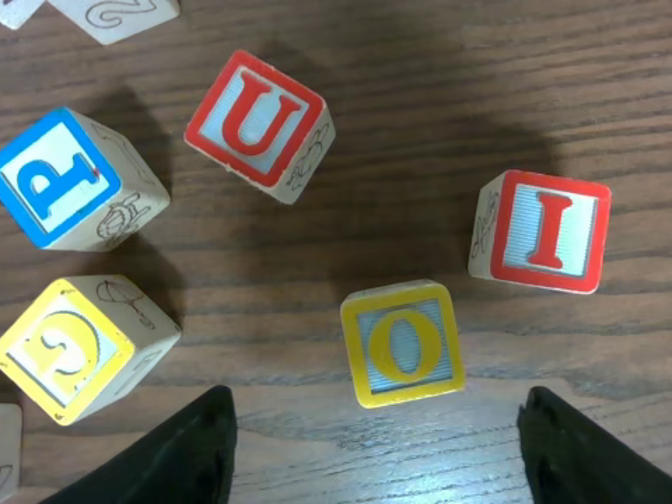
For the TCP to aim directly at the yellow lettered cube at (401, 328), the required in-plane correction is 8 mm to the right and 1 mm up.
Looking through the camera, the pale block at (93, 335) is about 122 mm away.
The TCP must translate sideways to align with the pale block at (93, 335), by 75 mm to the left.
Projected onto the approach axis, the distance from the fingertips to the yellow lettered cube at (401, 328) comes to 29 mm.
The along-axis distance from the fingertips to the yellow block at (60, 352) works out to 27 mm.
The sideways correction needed to align the end effector with the yellow block at (60, 352) is 84 mm to the left.
